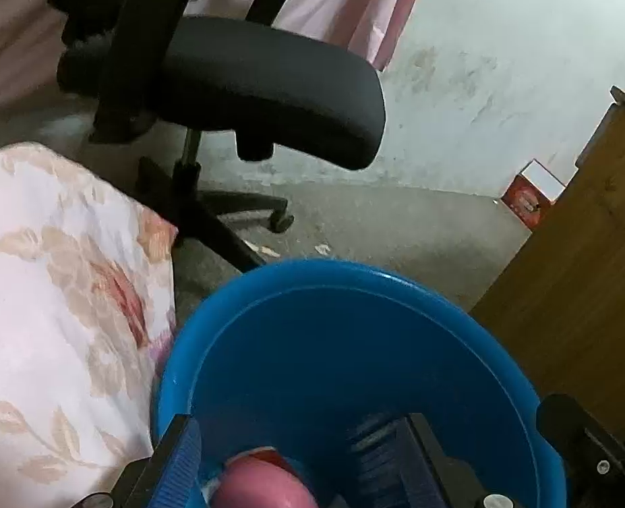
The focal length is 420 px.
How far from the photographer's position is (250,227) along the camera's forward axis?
41.33 inches

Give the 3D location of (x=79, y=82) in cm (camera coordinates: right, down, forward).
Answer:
(-26.9, -21.5, 40.8)

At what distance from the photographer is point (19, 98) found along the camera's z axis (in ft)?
2.191

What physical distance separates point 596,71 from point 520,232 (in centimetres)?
100.9

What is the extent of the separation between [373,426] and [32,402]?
1.033 feet

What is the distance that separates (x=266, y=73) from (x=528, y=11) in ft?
4.458

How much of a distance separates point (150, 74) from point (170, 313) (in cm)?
25.5

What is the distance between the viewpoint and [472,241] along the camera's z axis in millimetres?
1540

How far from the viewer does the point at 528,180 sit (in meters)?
1.936

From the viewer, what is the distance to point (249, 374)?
0.289 metres

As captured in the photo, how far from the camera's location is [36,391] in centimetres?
10.1

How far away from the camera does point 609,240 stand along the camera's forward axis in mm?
520

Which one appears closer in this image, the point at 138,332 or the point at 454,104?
the point at 138,332

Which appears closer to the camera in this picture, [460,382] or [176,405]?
[176,405]

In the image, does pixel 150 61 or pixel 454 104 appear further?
pixel 454 104

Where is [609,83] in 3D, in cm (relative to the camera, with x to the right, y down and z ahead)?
(165.3, -103.4, 174.8)

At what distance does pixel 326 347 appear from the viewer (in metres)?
0.323

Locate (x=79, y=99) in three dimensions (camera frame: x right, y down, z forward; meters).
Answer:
(-0.513, -0.369, 0.785)

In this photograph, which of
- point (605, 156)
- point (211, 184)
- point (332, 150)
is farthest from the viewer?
point (211, 184)

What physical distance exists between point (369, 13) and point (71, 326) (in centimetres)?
99.5

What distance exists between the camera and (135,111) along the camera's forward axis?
1.244ft

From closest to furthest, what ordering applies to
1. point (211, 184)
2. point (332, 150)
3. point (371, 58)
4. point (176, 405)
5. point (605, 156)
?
1. point (176, 405)
2. point (332, 150)
3. point (605, 156)
4. point (371, 58)
5. point (211, 184)

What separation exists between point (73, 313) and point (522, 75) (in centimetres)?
179.2
